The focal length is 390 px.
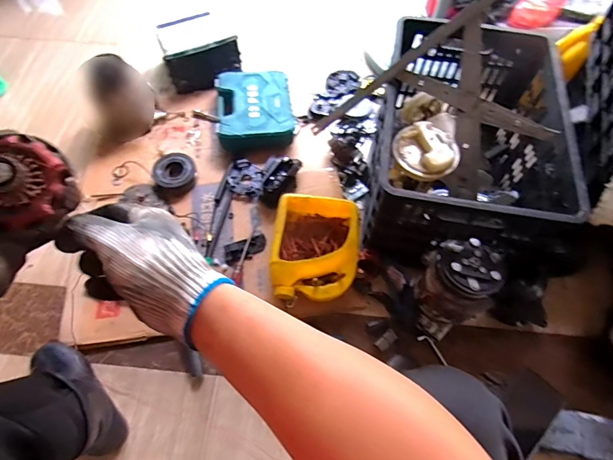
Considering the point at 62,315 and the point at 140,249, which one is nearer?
the point at 140,249

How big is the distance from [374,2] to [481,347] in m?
1.69

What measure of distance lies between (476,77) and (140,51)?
1.06 m

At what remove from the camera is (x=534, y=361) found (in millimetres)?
827

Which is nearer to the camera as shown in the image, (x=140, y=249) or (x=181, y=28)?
(x=140, y=249)

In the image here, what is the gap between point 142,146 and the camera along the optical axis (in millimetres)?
1058

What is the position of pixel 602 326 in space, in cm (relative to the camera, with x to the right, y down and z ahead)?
(62.9, 20.5, 82.7)

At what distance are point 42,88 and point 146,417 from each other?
105.8cm

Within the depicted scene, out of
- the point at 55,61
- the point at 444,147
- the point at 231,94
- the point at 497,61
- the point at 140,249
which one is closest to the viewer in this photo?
the point at 140,249

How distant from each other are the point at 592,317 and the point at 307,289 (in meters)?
0.62

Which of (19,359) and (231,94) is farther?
(231,94)

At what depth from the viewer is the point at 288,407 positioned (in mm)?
239

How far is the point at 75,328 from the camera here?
2.571ft

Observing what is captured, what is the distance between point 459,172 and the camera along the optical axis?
2.736 feet

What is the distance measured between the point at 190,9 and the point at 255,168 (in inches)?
32.08

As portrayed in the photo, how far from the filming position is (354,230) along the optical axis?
2.703 ft

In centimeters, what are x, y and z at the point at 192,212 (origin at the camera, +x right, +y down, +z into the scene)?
(-27.4, -4.2, 93.3)

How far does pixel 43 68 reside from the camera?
123.2 centimetres

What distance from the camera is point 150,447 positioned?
70.8cm

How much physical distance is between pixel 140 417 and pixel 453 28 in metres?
0.93

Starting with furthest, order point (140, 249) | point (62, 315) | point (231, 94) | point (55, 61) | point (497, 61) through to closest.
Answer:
1. point (55, 61)
2. point (231, 94)
3. point (497, 61)
4. point (62, 315)
5. point (140, 249)

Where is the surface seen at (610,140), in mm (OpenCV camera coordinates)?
(587, -172, 750)

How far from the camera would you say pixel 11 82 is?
1188 millimetres
